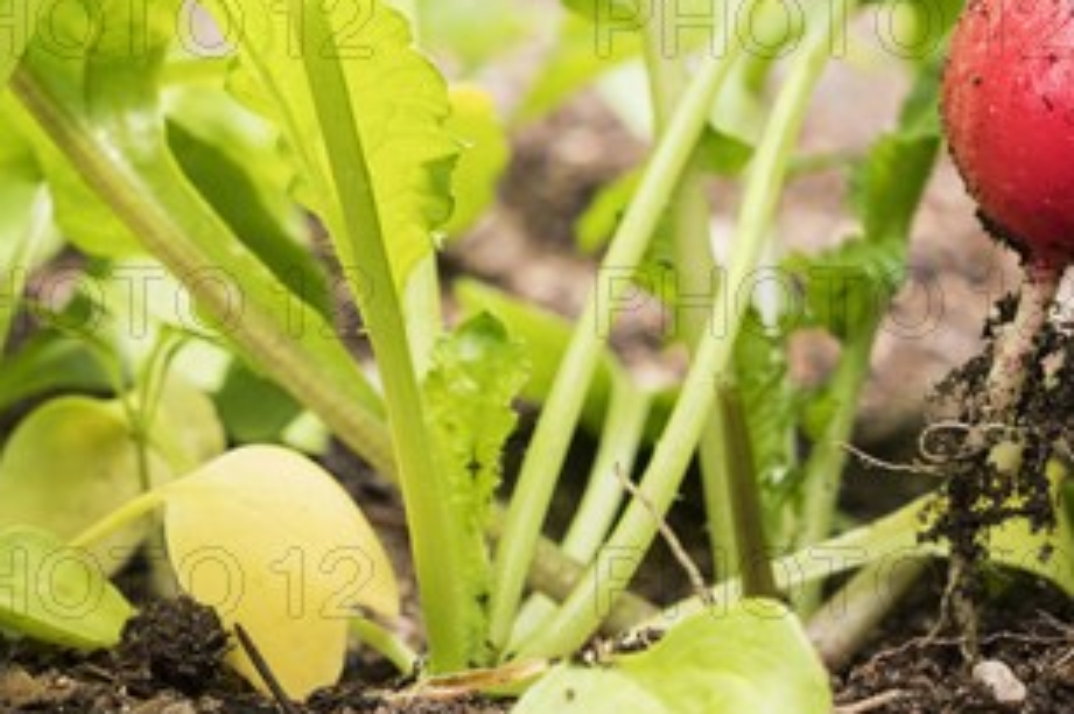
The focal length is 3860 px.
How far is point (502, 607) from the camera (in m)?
0.336
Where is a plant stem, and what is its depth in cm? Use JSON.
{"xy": [666, 180], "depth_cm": 35.9}
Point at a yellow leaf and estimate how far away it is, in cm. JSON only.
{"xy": [278, 561], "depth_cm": 32.6}
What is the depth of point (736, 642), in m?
0.284
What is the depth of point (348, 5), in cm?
31.5
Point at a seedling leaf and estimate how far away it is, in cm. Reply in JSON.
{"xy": [676, 708], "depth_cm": 27.9}
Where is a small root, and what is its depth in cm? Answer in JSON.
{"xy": [1005, 435], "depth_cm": 32.7}
